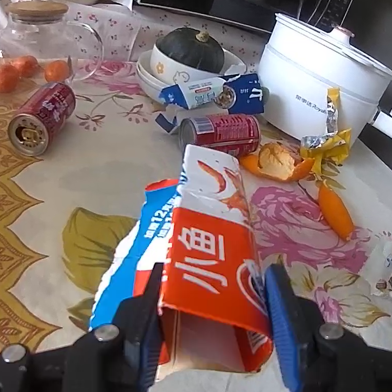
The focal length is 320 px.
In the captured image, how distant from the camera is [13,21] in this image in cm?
30.1

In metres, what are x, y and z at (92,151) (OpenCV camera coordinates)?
(-0.112, -0.048, 0.328)

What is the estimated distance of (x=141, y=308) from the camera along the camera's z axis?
3.51 inches

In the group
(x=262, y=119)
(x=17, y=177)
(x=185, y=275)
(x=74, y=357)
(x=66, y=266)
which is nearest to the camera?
(x=74, y=357)

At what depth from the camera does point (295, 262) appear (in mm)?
286

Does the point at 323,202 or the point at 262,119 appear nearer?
the point at 323,202

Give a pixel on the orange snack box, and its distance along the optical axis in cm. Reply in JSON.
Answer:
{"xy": [210, 281], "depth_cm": 9.9}

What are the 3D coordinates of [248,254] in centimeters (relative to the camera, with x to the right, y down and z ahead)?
(2.0, 2.2, 11.8)

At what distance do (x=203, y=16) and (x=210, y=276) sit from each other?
549 mm

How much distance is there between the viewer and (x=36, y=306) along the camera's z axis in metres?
0.18

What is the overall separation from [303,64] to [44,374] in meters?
0.46

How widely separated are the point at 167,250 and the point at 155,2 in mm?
494

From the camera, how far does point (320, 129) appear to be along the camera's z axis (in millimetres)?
443

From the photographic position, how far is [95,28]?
0.49 m

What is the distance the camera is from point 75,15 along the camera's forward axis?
1.511 feet

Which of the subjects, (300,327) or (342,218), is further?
(342,218)

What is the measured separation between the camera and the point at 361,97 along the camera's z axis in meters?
0.41

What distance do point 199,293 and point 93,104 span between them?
1.225ft
